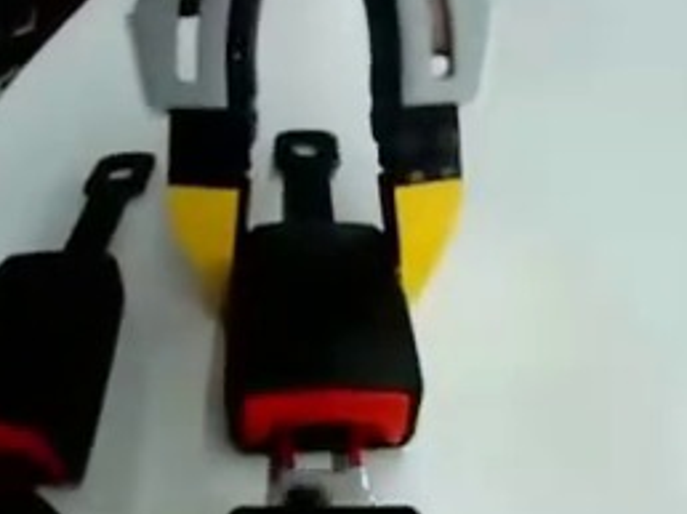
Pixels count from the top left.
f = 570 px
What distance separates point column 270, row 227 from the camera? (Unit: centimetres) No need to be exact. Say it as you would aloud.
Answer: Eighteen centimetres.
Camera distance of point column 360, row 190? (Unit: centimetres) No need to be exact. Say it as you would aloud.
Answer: Twenty-three centimetres.
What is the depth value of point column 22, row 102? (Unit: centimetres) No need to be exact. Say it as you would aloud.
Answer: Twenty-nine centimetres.
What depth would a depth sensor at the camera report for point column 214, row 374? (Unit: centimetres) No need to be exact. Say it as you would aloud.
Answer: Seventeen centimetres.
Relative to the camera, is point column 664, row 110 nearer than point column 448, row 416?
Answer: No.
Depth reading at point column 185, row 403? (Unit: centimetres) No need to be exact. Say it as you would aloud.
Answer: Sixteen centimetres.
